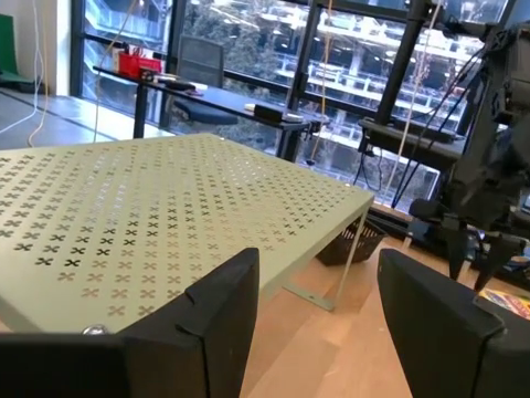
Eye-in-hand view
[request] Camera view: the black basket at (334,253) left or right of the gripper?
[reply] Should be right.
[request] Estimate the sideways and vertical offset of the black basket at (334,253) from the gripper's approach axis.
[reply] Go 6.2 cm right and 19.9 cm down.
